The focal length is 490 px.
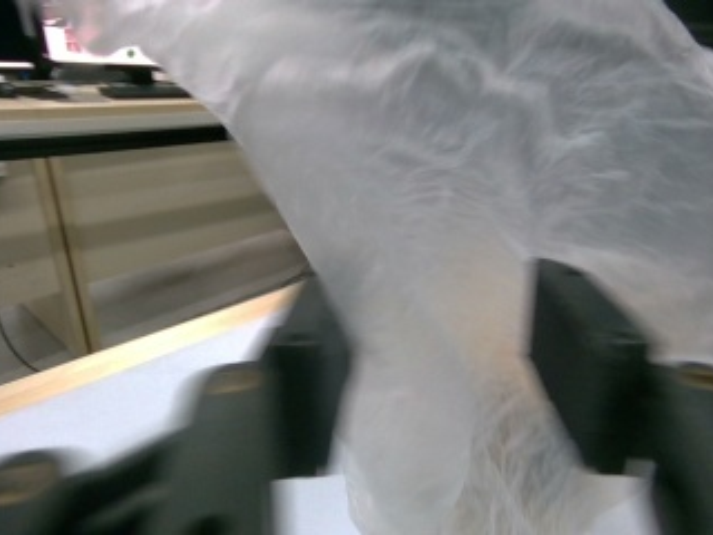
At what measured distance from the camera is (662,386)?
0.063m

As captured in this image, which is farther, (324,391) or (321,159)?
(321,159)

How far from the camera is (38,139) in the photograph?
97.7 cm

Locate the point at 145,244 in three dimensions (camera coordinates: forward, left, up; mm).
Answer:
(1587, 662, 74)

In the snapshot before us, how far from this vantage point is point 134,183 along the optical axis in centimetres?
149.9

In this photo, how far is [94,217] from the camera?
146.2 cm

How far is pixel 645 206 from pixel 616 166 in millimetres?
15

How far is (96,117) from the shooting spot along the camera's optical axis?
1.059 metres

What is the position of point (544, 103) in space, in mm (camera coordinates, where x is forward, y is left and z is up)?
(139, -56, 49)

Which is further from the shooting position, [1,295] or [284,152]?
[1,295]

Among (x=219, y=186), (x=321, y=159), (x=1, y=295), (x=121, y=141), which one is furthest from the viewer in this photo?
(x=219, y=186)

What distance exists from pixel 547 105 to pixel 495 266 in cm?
5.5

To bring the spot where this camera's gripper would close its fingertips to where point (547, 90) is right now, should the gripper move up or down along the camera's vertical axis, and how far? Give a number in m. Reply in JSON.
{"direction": "up", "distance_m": 0.060}

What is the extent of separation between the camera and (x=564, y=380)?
0.264ft

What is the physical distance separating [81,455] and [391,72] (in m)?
0.349

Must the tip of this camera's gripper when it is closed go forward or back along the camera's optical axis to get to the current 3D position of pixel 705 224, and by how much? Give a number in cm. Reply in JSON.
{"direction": "forward", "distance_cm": 2.7}

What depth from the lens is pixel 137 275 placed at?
5.699 ft

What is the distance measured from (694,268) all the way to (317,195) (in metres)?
0.113

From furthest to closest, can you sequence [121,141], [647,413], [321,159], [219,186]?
[219,186] > [121,141] > [321,159] > [647,413]

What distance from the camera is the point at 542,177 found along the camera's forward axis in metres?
0.135

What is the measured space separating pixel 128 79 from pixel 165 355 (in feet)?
5.416

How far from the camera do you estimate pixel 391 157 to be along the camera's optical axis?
12.5 centimetres

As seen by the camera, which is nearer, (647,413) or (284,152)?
(647,413)

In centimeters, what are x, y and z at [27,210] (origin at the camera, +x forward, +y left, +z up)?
(134.0, 86.2, 15.0)

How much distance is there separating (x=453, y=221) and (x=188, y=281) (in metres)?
1.847

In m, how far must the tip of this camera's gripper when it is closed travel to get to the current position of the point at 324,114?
0.056

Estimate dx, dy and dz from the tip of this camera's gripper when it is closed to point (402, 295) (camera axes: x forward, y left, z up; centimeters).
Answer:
(0.5, 0.7, 0.1)
